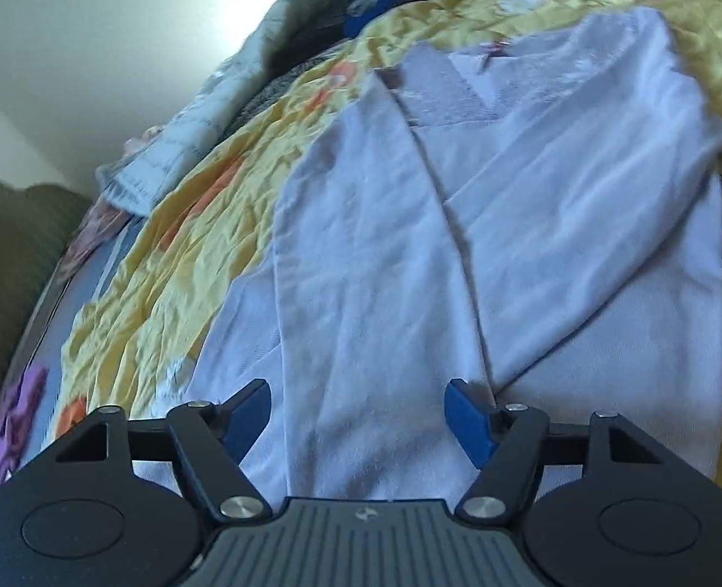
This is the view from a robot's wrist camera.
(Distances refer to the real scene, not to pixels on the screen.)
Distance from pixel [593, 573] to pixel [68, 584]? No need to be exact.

0.07 m

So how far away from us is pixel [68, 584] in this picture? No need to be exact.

0.03 m

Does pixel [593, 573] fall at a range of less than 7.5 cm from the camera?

yes

